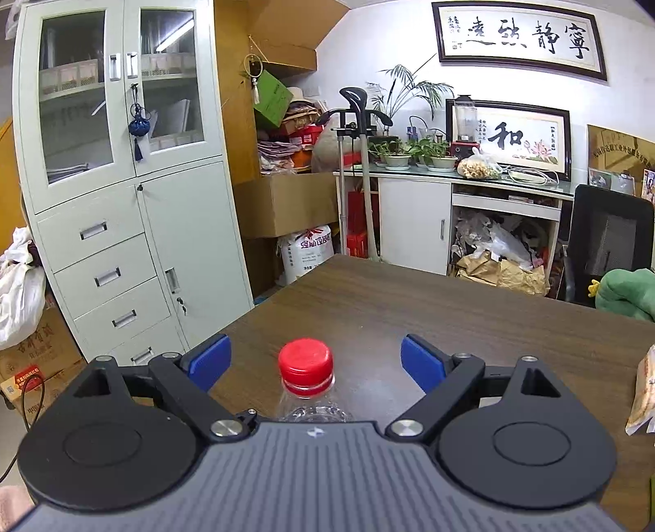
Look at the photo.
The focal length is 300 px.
From the viewpoint of this shot, is the surface at (311, 380) under 24cm away? Answer yes or no.

Yes

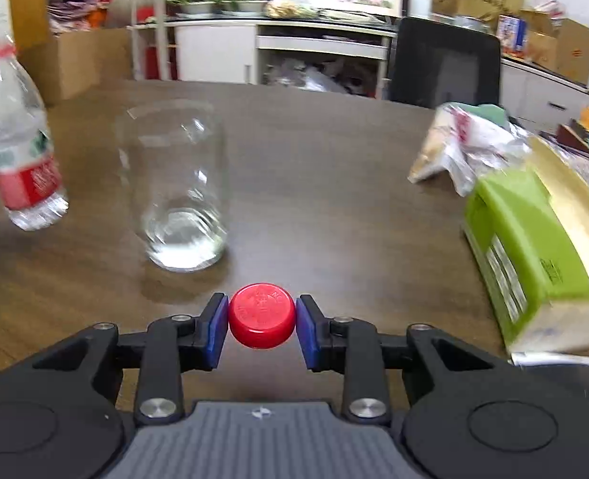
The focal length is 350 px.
From the viewpoint of this shot, is the surface at (376, 389) under 3.7cm away? Answer yes or no.

No

